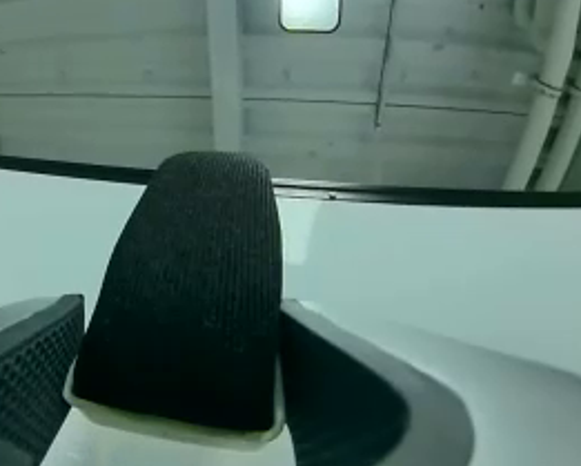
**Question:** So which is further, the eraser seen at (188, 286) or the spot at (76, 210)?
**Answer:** the spot at (76, 210)

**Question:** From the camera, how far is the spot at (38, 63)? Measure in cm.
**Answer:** 121.0 cm

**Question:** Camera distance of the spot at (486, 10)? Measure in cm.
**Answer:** 116.5 cm

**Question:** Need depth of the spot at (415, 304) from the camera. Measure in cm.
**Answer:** 20.6 cm

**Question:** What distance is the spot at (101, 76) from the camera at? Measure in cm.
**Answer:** 129.9 cm

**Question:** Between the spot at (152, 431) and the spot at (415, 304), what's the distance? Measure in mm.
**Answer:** 159 mm

